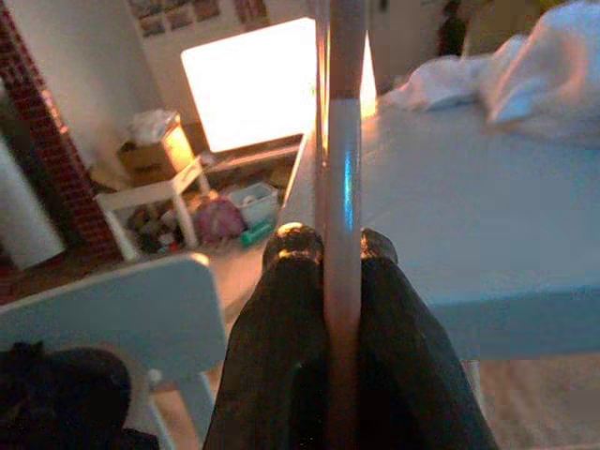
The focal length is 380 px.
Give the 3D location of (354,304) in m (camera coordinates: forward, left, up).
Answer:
(0.064, -0.009, -0.014)

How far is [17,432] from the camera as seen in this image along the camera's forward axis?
32.1 cm

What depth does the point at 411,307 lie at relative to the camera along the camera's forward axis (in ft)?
0.21

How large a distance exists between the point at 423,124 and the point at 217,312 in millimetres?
386

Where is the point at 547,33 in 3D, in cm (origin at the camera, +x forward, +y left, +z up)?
(31.7, -20.5, 16.1)

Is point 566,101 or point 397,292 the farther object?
point 566,101

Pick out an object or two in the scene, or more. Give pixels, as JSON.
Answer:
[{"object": "hanger", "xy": [341, 141]}, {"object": "pale chair", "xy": [121, 308]}]

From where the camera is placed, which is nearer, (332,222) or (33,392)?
(332,222)

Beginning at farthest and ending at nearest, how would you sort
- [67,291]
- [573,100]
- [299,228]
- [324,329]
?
[67,291] > [573,100] > [299,228] > [324,329]

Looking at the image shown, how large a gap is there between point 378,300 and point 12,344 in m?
0.57

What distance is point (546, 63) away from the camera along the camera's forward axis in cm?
32.6

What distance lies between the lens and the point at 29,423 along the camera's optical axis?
13.20 inches

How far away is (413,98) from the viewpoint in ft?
1.99

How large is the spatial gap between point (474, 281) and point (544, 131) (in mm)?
212

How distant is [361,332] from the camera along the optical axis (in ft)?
0.21

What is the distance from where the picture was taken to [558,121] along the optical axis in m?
0.32

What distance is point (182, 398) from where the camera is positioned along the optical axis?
22.31 inches
